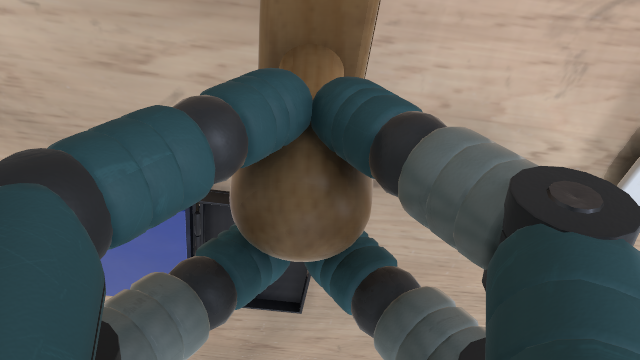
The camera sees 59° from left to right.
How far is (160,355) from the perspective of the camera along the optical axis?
4.08 inches

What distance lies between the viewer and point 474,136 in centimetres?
9.2

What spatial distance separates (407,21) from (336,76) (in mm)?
107

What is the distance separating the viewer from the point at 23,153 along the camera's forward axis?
78 millimetres

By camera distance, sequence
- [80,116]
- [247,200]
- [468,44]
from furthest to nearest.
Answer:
[80,116]
[468,44]
[247,200]

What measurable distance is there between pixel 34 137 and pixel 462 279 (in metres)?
0.274

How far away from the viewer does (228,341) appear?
45.1 centimetres

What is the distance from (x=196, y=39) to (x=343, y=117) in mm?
163

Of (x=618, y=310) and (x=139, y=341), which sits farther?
(x=139, y=341)

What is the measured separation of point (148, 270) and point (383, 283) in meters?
0.271

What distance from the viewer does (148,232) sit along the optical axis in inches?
12.89

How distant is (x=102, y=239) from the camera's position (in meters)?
0.079

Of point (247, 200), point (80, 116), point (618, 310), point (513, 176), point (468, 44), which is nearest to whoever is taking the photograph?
point (618, 310)

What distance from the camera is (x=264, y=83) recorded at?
106 millimetres

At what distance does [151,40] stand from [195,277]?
0.541ft

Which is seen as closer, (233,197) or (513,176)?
(513,176)

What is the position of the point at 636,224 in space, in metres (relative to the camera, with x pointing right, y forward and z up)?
(0.041, 0.073, -0.006)

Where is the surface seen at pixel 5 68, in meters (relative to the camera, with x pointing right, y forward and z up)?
(-0.147, 0.263, 0.052)

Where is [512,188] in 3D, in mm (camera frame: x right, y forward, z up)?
(27, 78, -1)

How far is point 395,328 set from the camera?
0.110 metres

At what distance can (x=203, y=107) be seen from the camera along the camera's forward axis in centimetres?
9.6

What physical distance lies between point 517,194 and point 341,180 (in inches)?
1.62

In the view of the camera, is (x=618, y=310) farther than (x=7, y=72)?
No
